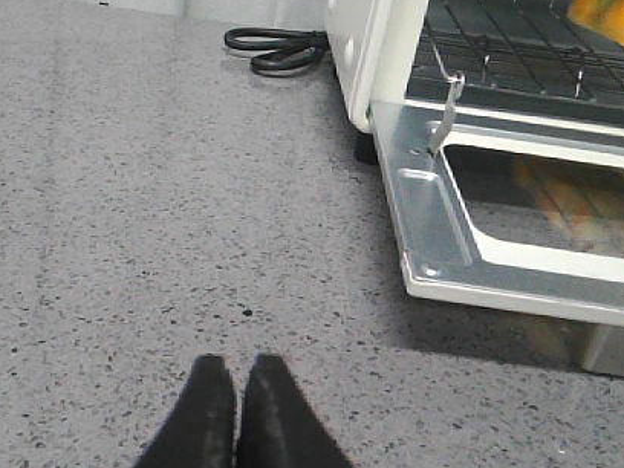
Depth-wise, the spot at column 315, row 104 or the spot at column 66, row 367: which comes first? Tell me briefly.
=> The spot at column 66, row 367.
Depth-wise, the spot at column 52, row 29 or the spot at column 384, row 364: which comes first? Tell me briefly.
=> The spot at column 384, row 364.
Depth-wise, the spot at column 604, row 136 or the spot at column 409, row 360: which comes first? Tell me briefly.
=> The spot at column 409, row 360.
